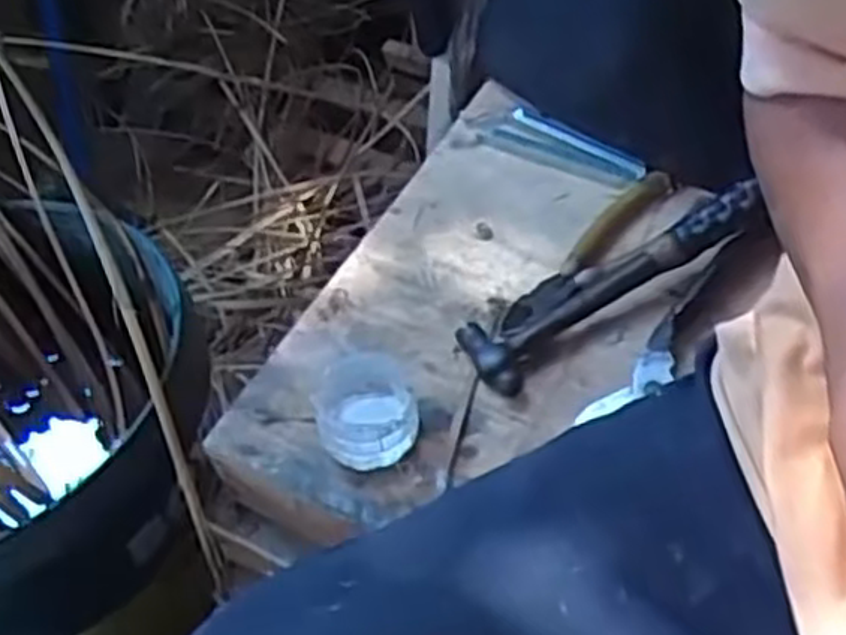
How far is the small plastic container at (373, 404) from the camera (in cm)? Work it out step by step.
Endpoints: (367, 351), (367, 472)
Actual size ~ 6.6 cm
Size in the image = 472 - 351 = 121 px
Focal length ~ 1000 px
Depth = focal length * actual size / size in the image = 1000 * 6.6 / 121 = 54.5 cm
